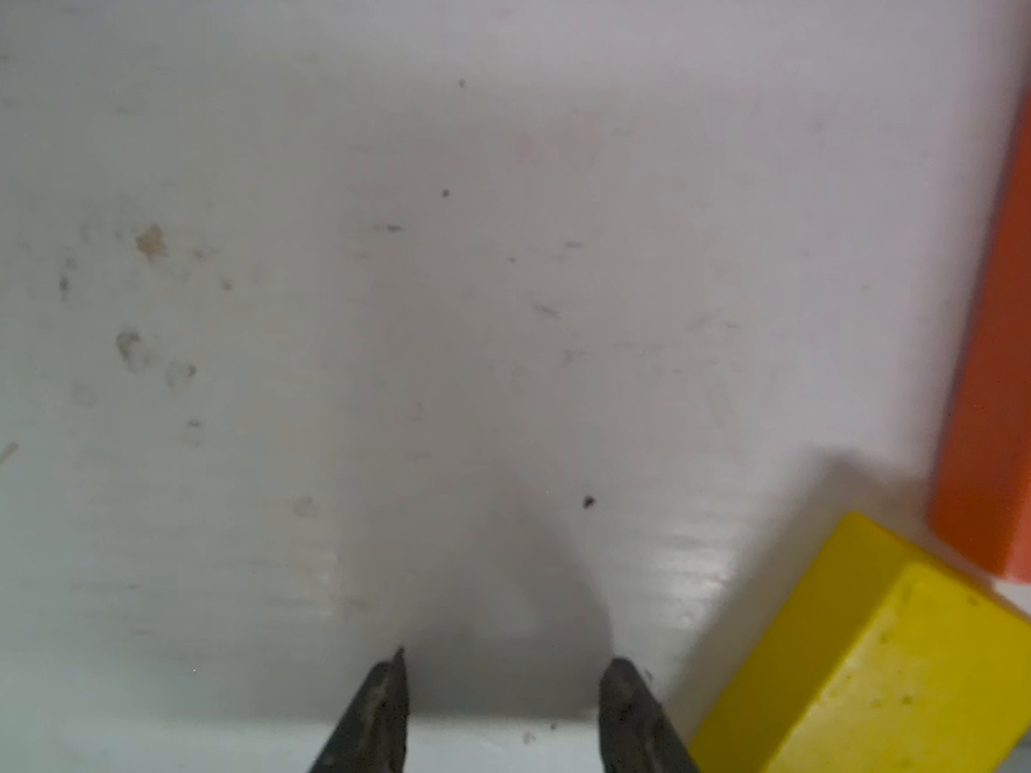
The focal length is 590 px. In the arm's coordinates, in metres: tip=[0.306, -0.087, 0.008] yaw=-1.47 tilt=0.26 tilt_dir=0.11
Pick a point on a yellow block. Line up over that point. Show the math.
Yellow block: at (894, 683)
Going straight down, the gripper lands at: (507, 679)
Offset right in the image ≈ 0.053 m
Offset up in the image ≈ 0.010 m
Image right, in the arm's axes = (cos(yaw), sin(yaw)) = (cos(-1.47), sin(-1.47)) = (0.101, -0.995)
Image up, in the arm's axes = (-sin(yaw), cos(yaw)) = (0.995, 0.101)
Move = offset right × image right + offset up × image up = 0.053 × (0.101, -0.995) + 0.010 × (0.995, 0.101) = (0.015, -0.052) m
Target = tip + move = (0.306, -0.087) + (0.015, -0.052) = (0.321, -0.139) m
Length of the move = √(0.015² + (-0.052)²) = 0.054 m
Lined up already (within 0.02 m)? 0.054 ≥ 0.02, so no
